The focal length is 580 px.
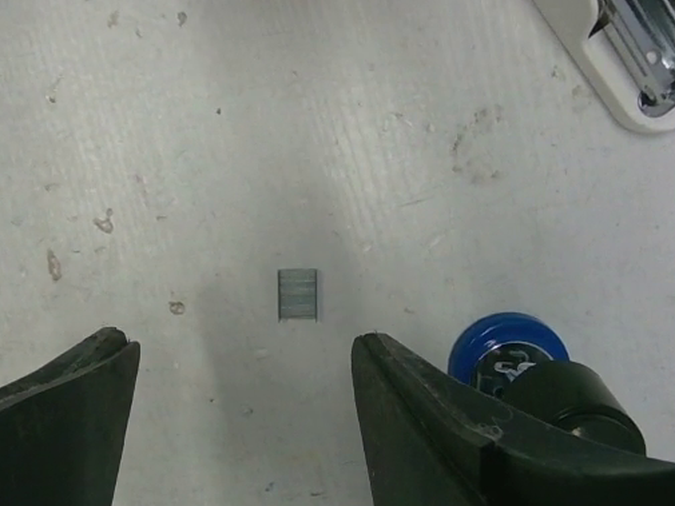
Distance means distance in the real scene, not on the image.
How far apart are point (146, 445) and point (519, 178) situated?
15.5 centimetres

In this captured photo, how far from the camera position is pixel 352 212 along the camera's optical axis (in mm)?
193

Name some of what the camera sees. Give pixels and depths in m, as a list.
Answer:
- blue stapler (507, 350): 0.188 m
- short staple strip (297, 293): 0.194 m

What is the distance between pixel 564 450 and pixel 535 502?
18mm

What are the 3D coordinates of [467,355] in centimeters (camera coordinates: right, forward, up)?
(4.1, 19.4, -3.3)

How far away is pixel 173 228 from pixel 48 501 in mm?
118

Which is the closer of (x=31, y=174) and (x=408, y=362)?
(x=408, y=362)

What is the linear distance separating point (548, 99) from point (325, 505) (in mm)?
154

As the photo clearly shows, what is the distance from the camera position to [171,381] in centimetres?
19.4

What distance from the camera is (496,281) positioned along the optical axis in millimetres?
199

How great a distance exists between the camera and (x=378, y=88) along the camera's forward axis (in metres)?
0.19

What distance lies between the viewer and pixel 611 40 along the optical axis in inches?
7.19

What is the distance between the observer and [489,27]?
7.48 inches

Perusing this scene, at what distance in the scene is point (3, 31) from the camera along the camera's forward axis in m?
0.18

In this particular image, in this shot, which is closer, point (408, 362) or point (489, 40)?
point (408, 362)

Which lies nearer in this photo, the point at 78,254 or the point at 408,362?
the point at 408,362

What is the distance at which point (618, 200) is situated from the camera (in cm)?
19.9

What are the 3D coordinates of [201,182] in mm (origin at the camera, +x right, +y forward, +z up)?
(-45, 188, 23)
